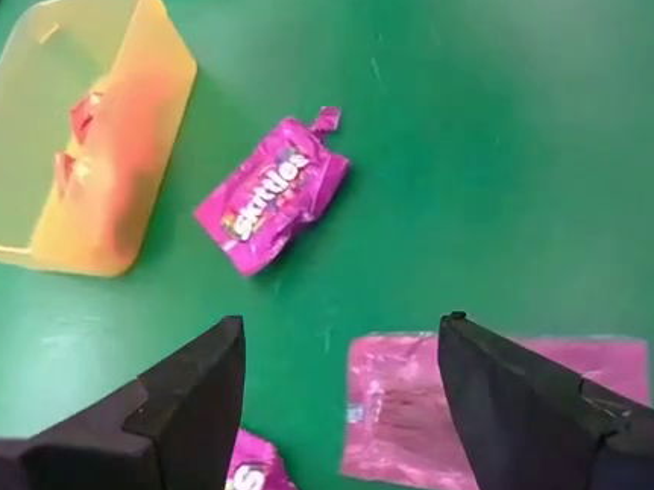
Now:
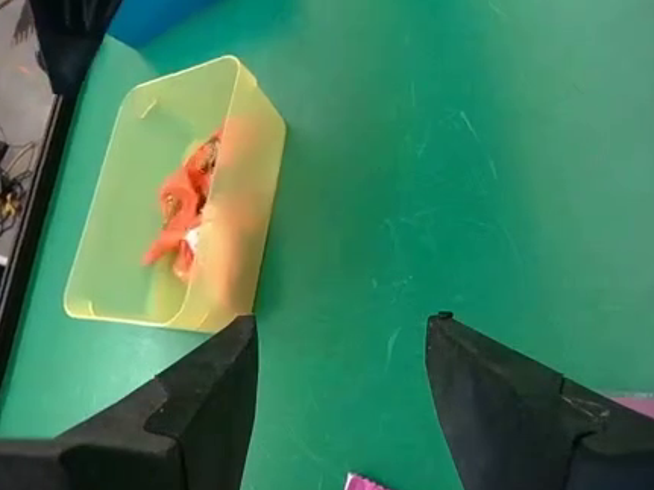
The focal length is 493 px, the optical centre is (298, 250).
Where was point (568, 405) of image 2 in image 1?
on the gripper
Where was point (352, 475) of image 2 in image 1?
hidden
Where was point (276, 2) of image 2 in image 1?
out of view
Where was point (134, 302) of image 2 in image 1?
[13, 234]
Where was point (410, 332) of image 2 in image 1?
[297, 277]
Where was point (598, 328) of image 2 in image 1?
[478, 274]
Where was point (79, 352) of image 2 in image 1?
out of view
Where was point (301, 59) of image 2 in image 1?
[221, 3]
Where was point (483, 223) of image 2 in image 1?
[380, 170]
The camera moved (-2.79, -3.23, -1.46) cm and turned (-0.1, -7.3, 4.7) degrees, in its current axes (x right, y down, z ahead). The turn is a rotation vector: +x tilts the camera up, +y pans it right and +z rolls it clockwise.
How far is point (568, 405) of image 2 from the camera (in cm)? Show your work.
Same point in image 1: it moves with the camera, so can't triangulate
Estimated depth ≈ 6.6 cm
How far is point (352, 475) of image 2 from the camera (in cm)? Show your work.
Same point in image 1: hidden, so can't triangulate
Estimated depth ≈ 25.4 cm
